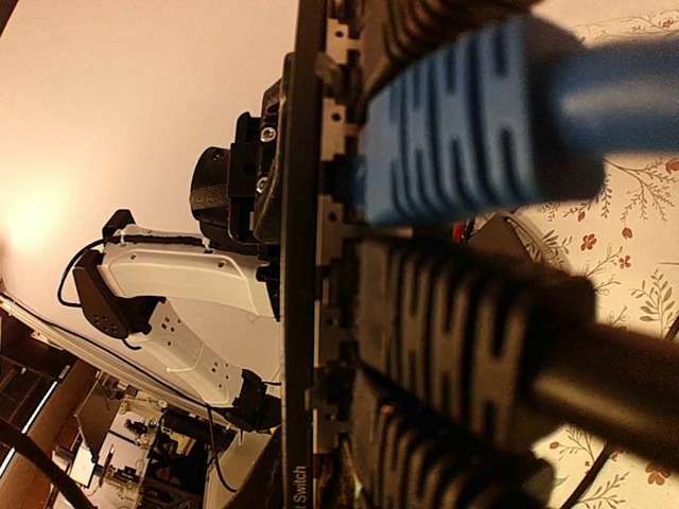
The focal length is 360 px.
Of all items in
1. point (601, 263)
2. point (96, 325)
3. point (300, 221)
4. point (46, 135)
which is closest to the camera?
point (300, 221)

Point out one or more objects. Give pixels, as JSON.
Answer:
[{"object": "ribbed black plug", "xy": [467, 351]}, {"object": "blue plug", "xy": [467, 128]}]

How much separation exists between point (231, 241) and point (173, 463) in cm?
396.7

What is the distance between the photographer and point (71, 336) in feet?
2.224

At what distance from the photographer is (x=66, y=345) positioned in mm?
672

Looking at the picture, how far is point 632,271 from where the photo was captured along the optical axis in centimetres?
21.4

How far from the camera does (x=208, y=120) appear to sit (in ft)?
1.966

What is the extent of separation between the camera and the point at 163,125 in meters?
0.585

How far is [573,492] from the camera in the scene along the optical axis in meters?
0.171

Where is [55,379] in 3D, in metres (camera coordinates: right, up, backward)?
(-0.705, -0.312, -0.662)

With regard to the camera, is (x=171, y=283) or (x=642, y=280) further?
(x=171, y=283)

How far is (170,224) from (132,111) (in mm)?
232

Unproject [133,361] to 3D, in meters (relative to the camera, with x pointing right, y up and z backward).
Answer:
(-0.490, -0.255, -0.730)

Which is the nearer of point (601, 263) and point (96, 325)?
point (601, 263)

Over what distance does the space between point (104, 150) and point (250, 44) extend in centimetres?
34.3

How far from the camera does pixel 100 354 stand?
698 mm

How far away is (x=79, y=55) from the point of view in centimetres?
49.9

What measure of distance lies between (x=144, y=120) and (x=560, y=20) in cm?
73.2
